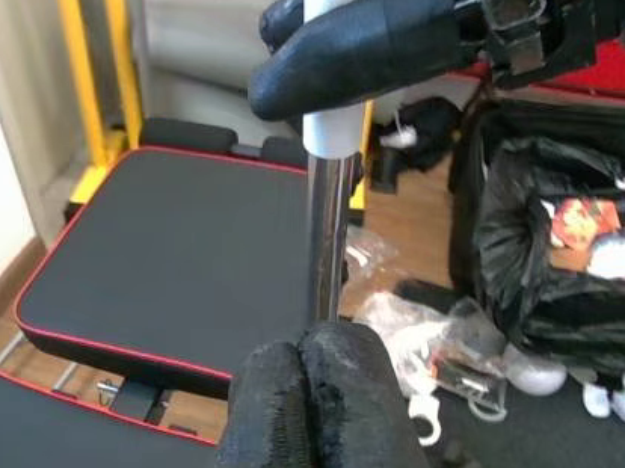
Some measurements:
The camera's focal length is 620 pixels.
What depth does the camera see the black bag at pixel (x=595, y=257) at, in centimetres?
Approximately 112.6 centimetres.
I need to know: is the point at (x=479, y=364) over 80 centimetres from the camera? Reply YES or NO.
YES
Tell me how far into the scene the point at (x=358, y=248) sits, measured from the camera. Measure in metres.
Somewhere near 1.252 metres.
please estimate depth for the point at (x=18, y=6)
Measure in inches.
The point at (x=18, y=6) sits about 45.5 inches away.
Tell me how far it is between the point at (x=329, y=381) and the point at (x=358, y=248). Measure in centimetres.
I'd say 117.6 centimetres.
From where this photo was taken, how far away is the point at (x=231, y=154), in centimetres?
Close to 74.7 centimetres.
